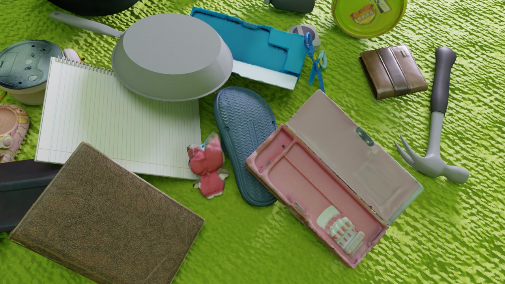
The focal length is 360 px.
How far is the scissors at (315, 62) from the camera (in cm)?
70.1
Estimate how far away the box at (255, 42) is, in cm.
69.6
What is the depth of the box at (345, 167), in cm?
56.8
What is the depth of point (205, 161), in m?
0.563
